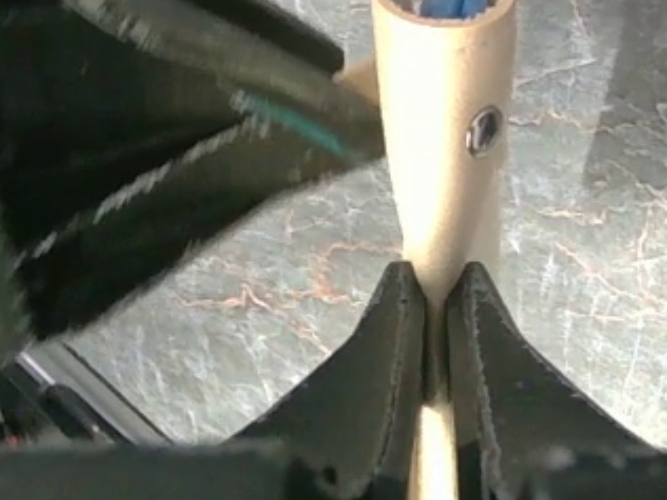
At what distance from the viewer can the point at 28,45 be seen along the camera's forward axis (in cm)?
13.1

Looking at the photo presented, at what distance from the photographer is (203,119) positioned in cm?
15.9

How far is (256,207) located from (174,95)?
3.5cm

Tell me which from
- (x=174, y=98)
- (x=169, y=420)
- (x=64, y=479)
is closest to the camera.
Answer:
(x=64, y=479)

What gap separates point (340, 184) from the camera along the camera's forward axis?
1.000 feet

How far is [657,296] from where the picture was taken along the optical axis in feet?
0.751

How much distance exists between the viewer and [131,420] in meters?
0.474

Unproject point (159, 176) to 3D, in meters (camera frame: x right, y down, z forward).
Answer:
(-0.029, -0.013, 0.159)

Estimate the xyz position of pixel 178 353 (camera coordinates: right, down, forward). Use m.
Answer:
(-0.067, 0.045, 0.419)

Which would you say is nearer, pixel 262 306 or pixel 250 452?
pixel 250 452

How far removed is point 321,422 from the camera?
0.276 feet

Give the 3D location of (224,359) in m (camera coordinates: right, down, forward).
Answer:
(-0.044, 0.045, 0.393)

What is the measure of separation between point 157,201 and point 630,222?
12.5 centimetres

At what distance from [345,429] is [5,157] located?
8.4cm

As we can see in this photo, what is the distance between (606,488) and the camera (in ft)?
0.106

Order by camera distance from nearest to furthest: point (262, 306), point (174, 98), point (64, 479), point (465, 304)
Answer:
point (64, 479) → point (465, 304) → point (174, 98) → point (262, 306)

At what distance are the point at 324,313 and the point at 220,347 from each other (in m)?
0.074

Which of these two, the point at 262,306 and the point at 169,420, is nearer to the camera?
the point at 262,306

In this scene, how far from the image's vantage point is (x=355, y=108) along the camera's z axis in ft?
0.584

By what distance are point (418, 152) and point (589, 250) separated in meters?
0.138

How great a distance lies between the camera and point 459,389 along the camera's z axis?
9.2 cm

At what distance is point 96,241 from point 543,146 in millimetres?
128

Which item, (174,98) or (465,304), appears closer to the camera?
(465,304)
